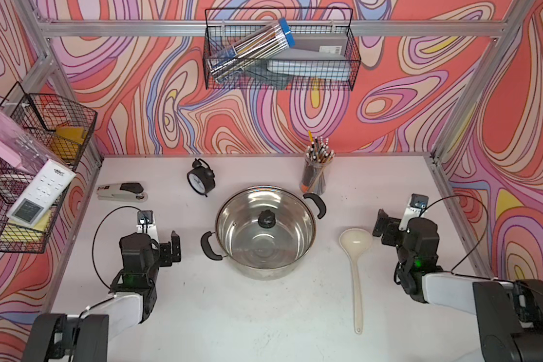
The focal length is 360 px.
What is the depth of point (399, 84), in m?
1.062
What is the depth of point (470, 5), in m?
0.894
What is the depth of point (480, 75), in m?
1.010
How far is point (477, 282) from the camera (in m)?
0.508
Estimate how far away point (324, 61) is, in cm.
89.4
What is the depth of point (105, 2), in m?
0.876
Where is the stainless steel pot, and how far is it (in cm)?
(264, 234), 103.2 cm
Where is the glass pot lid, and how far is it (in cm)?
(265, 226), 88.4 cm
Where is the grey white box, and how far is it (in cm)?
(310, 56), 89.1 cm
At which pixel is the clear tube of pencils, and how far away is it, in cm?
(277, 38), 78.8 cm
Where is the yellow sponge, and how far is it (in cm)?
(67, 140), 79.0 cm
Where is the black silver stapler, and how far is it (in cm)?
(122, 191), 107.6 cm
